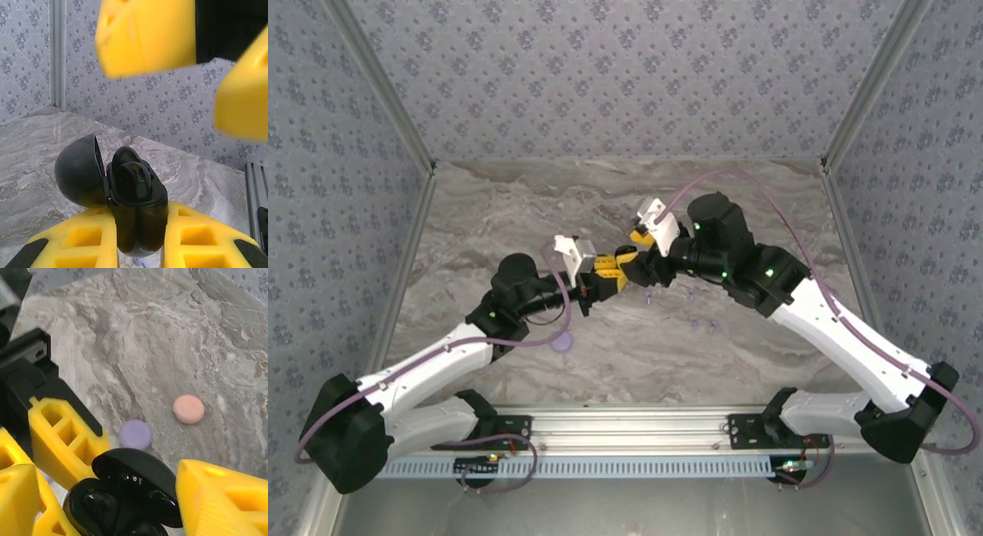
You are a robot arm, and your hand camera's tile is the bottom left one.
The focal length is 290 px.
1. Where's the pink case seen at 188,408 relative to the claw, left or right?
right
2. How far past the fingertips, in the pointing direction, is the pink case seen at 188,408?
0.315 metres
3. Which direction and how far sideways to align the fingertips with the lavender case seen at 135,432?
right: 0.046 metres
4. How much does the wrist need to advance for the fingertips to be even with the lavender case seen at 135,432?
0.279 metres
